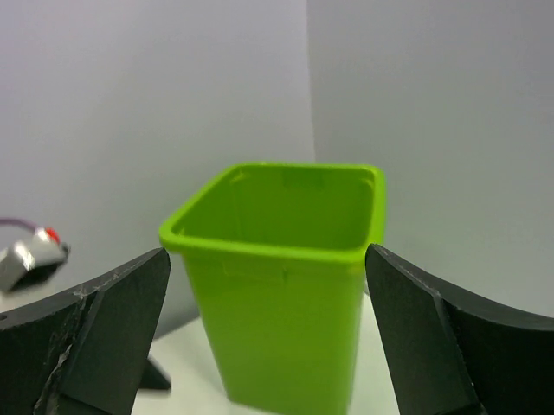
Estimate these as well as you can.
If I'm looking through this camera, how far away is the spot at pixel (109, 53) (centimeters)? Maybe 57.4 centimeters.
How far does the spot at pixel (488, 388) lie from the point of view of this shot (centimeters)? About 6.3 centimeters.
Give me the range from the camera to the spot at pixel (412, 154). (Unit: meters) Maybe 0.667 meters.
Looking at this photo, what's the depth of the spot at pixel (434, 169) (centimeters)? 63.9 centimeters, roughly.
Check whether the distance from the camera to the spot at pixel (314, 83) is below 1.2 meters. Yes.
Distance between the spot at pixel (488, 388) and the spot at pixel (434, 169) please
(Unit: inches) About 25.1 inches apart.
